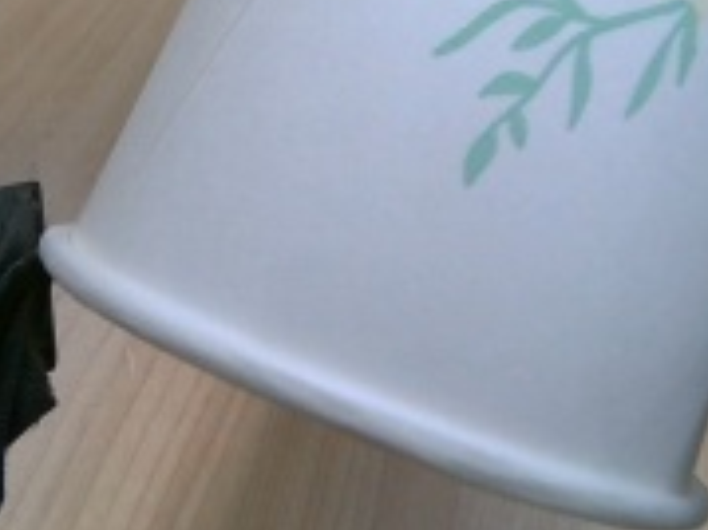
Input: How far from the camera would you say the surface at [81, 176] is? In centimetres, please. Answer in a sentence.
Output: From where the picture was taken, the surface at [81, 176] is about 24.0 cm away.
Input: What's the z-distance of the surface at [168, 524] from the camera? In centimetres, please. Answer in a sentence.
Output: The surface at [168, 524] is at a depth of 19.2 cm.
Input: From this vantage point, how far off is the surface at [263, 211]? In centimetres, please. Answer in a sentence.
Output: The camera sees the surface at [263, 211] at a depth of 6.8 cm.
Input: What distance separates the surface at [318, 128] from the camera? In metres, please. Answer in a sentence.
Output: From where the picture was taken, the surface at [318, 128] is about 0.067 m away.
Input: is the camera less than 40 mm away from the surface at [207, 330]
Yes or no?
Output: No.
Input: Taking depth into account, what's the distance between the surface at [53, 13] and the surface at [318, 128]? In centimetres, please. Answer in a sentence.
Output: Between the surface at [53, 13] and the surface at [318, 128], the distance is 23.9 cm.
